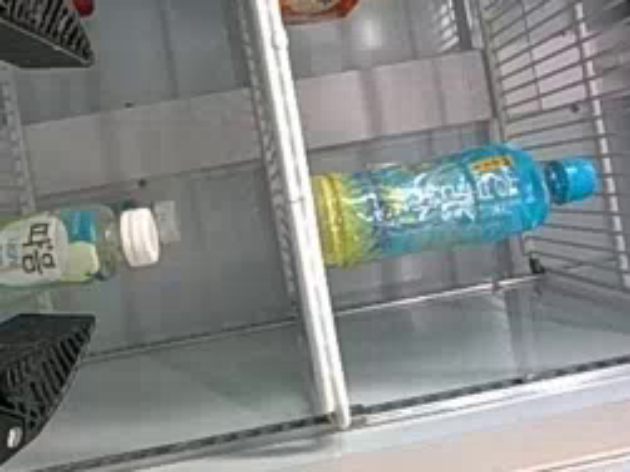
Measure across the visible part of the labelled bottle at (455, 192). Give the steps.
Physical size ≈ 5.9 cm
Edges: (450, 155), (464, 242)
Apparent size = √((464 - 450)² + (242 - 155)²) = 88 px
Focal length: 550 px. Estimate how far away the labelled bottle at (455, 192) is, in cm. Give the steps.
Distance = focal length · physical size / apparent size = 550 · 5.9 / 88 = 36.9 cm
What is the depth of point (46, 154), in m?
0.626
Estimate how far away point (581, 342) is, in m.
0.400
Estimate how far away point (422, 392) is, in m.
0.359
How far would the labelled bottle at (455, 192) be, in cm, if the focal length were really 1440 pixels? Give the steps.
Distance = focal length · physical size / apparent size = 1440 · 5.9 / 88 = 96.5 cm
